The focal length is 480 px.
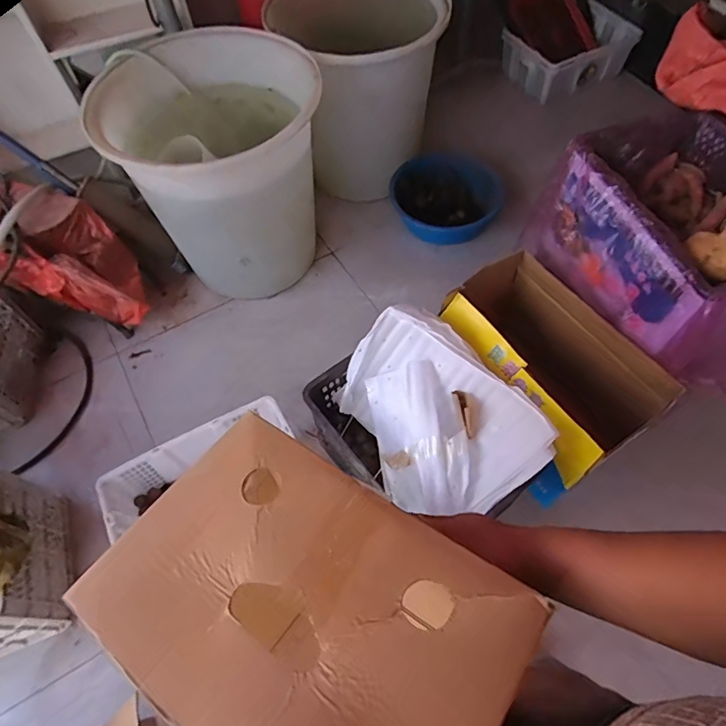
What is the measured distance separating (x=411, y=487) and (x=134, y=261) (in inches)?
47.62

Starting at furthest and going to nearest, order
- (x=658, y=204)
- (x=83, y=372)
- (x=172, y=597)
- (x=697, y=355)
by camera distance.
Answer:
(x=83, y=372)
(x=658, y=204)
(x=697, y=355)
(x=172, y=597)

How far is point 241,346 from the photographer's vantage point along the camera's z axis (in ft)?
5.583

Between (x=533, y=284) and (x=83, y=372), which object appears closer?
(x=533, y=284)

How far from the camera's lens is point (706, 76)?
1.515 m

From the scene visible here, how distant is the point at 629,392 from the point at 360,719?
49.71 inches

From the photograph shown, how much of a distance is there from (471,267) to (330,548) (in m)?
1.773

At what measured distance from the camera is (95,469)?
157.4cm

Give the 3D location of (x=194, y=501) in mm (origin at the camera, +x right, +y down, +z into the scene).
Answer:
(-153, 126, 441)

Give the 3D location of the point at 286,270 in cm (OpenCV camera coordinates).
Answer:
(-28.7, -34.7, 181.1)

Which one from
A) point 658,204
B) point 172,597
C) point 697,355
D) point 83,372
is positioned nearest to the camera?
point 172,597

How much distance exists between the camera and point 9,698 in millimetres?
1208

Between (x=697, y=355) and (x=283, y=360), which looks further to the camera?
(x=283, y=360)

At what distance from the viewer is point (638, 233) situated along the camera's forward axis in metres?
1.176

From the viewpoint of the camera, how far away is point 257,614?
0.367 m

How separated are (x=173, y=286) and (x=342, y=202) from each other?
770 millimetres

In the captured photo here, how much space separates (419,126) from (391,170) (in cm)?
24.4

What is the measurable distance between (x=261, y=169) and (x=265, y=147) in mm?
65

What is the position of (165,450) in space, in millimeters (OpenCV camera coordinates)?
(-541, 240, 1324)

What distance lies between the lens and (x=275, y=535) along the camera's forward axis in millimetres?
403

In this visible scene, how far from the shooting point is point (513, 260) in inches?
58.52

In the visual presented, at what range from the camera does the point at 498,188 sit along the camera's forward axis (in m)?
2.287

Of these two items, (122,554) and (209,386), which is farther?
(209,386)
